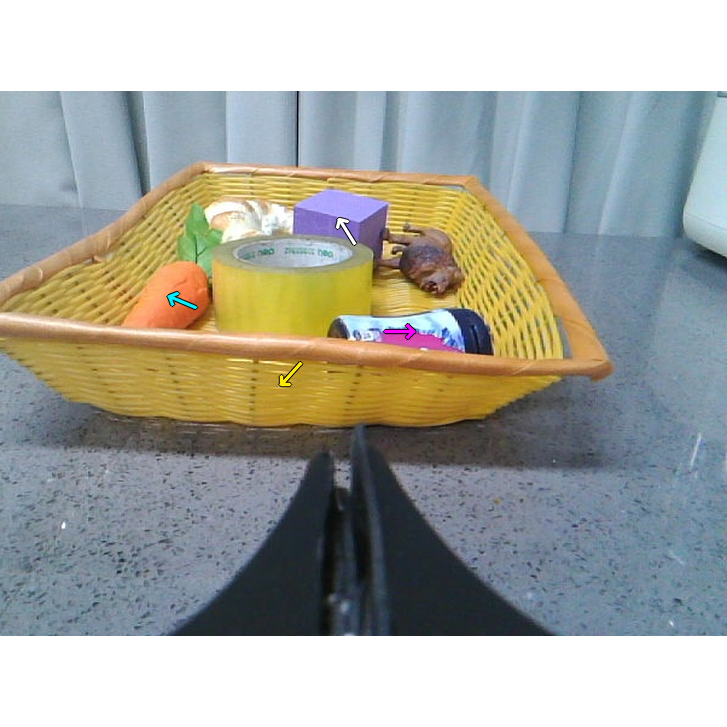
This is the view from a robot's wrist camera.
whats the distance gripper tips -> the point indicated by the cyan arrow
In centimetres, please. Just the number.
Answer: 28.6
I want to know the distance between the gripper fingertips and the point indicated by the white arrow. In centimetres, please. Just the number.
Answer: 36.8
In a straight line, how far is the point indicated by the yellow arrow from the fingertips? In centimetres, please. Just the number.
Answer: 15.2
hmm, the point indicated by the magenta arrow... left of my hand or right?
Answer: right
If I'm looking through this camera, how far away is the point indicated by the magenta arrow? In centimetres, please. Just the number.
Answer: 29.8
